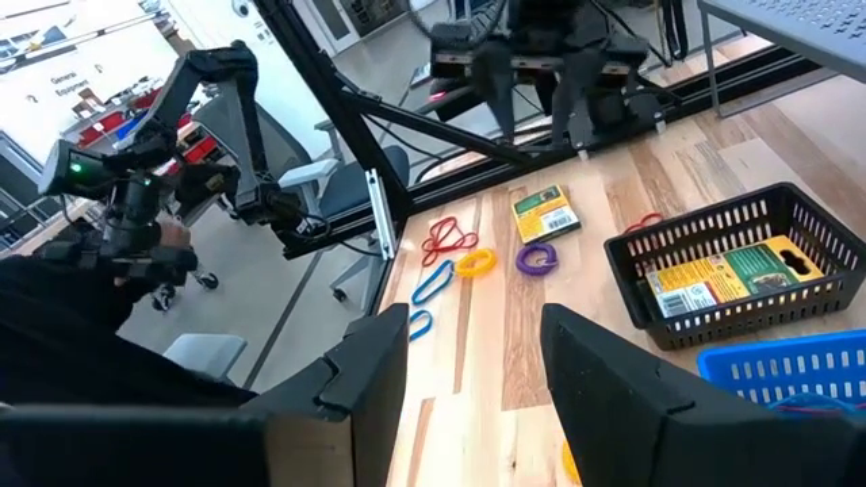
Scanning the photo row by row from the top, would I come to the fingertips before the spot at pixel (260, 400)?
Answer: Yes.
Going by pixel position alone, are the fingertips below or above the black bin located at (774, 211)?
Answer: The fingertips appear below the black bin located at (774, 211) in the photo.
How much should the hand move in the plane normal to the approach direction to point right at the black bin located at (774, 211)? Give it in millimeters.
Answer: Go 281 millimeters to the right and 48 millimeters down.
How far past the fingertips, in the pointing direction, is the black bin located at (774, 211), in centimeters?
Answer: Still 26.4 centimeters.
